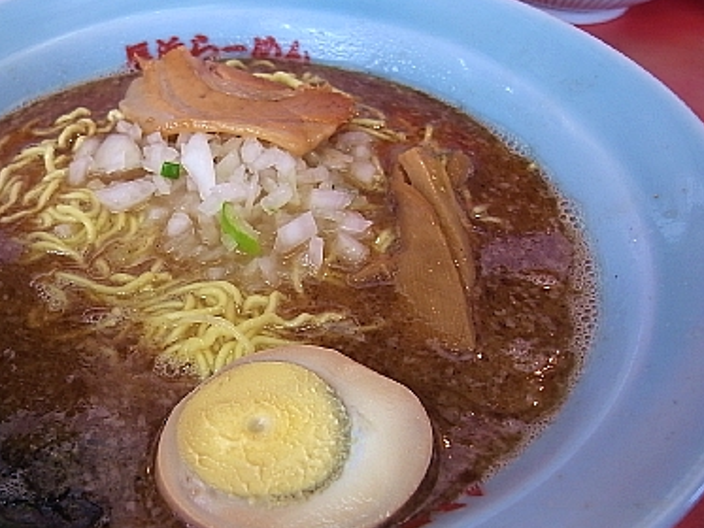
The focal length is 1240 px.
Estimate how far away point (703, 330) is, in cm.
23.7
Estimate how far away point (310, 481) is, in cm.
23.4
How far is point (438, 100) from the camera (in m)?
0.334
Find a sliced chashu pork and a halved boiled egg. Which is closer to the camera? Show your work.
Sliced chashu pork: pixel (233, 102), depth ≈ 32.3 cm
Halved boiled egg: pixel (293, 449), depth ≈ 23.6 cm
Depths: 23.6 < 32.3
Answer: halved boiled egg
